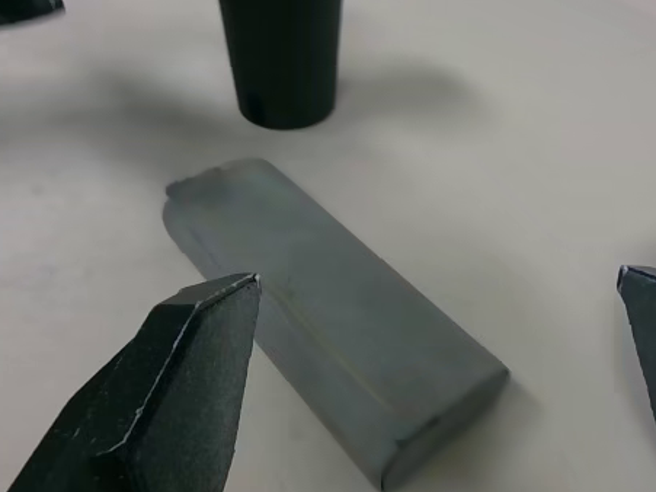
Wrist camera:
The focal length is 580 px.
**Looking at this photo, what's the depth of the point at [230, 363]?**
About 90 mm.

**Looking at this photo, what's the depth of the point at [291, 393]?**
About 199 mm.

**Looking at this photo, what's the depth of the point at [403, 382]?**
About 167 mm.

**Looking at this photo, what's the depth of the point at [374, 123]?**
About 323 mm.

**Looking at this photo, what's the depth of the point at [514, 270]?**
About 238 mm.

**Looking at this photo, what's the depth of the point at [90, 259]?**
About 246 mm.

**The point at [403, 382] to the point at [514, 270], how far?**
Roughly 95 mm in a straight line.

